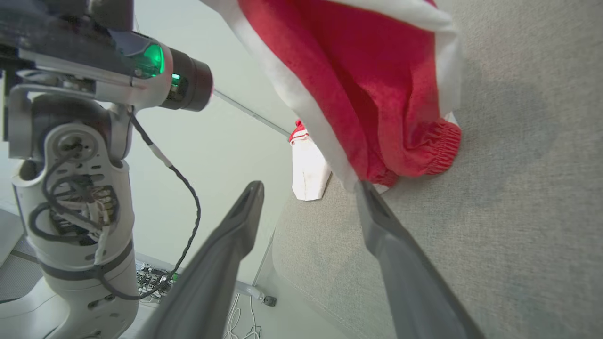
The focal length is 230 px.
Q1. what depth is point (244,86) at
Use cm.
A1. Around 122 cm.

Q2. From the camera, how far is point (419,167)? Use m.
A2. The depth is 0.16 m.

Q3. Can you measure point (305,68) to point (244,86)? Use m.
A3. It comes to 1.20 m.

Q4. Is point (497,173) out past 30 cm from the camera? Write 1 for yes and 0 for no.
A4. 0

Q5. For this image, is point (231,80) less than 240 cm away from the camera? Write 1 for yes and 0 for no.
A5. 1

